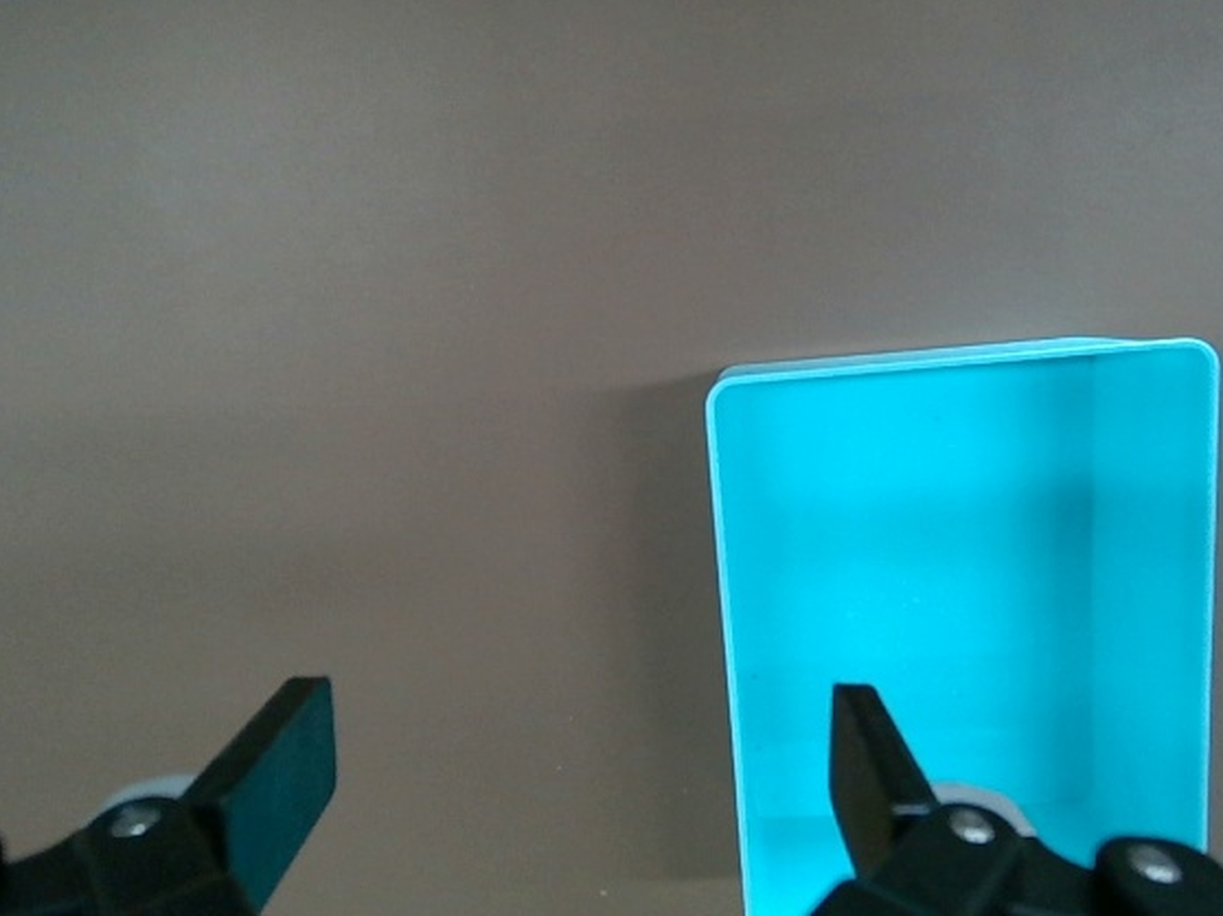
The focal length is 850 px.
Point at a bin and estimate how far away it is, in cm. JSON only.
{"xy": [969, 564], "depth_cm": 51.3}
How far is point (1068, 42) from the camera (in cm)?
46.1
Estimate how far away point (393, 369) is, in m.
0.506
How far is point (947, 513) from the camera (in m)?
0.508
